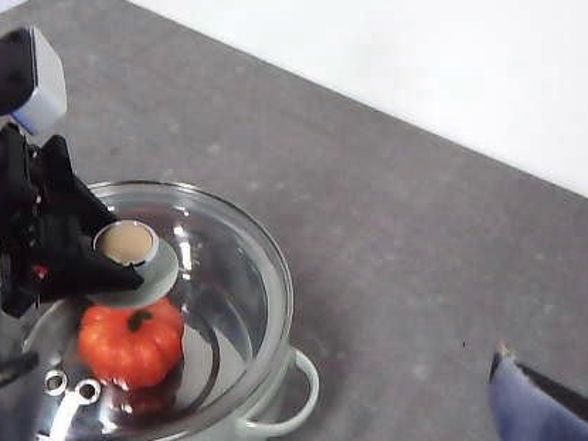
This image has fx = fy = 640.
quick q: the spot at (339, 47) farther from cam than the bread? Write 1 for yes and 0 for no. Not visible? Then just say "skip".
skip
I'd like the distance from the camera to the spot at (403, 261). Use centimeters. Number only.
68.9
